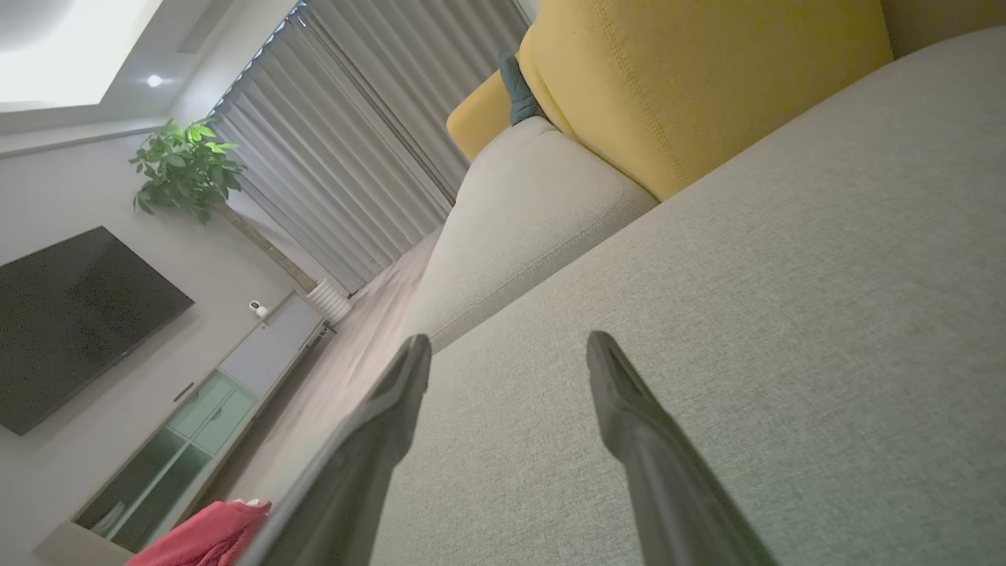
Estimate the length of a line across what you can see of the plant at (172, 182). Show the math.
Physical size ≈ 81.5 cm
Endpoints: (144, 211), (219, 138)
Size in pixels = √((219 − 144)² + (211 − 138)²) = 105 px
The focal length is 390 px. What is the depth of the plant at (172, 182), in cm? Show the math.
Depth = focal length × physical size / size in pixels = 390 × 81.5 / 105 = 302.7 cm
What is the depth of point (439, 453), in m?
0.330
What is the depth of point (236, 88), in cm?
337.5
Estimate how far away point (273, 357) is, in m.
2.652
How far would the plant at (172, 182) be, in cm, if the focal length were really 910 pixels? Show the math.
Depth = focal length × physical size / size in pixels = 910 × 81.5 / 105 = 706.3 cm
